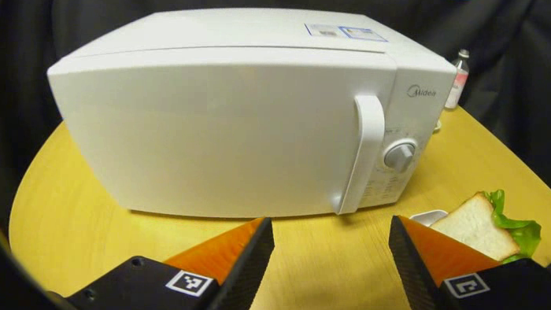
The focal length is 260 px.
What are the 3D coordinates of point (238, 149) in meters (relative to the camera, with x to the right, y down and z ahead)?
(-0.035, -0.006, 0.236)

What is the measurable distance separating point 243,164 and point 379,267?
0.220 m

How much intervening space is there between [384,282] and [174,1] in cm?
77.1

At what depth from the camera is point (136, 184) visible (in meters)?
0.278

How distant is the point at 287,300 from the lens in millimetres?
251

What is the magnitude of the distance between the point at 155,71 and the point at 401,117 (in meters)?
0.222

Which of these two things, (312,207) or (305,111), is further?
(312,207)

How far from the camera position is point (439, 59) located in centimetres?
18.6

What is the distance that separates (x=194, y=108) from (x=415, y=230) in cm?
18.8

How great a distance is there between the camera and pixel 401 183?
295 millimetres

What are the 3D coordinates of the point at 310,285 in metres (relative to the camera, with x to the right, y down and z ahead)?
(0.031, 0.180, 0.266)

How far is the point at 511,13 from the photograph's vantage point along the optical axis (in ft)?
1.314

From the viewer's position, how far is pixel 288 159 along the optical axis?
0.249m

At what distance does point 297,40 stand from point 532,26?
857mm

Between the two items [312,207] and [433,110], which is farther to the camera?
[312,207]

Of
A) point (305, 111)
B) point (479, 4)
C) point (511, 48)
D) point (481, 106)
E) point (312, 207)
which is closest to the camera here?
point (305, 111)

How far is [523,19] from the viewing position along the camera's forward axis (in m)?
0.385

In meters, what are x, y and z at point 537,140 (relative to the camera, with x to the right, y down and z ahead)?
(0.903, -0.006, 0.525)

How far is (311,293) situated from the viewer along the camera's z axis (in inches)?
10.16

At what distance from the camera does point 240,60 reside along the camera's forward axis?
172 millimetres

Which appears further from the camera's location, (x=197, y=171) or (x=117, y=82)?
(x=197, y=171)

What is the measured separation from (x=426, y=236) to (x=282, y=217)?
0.247 meters

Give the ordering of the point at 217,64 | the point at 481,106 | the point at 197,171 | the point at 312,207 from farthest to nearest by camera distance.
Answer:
1. the point at 481,106
2. the point at 312,207
3. the point at 197,171
4. the point at 217,64
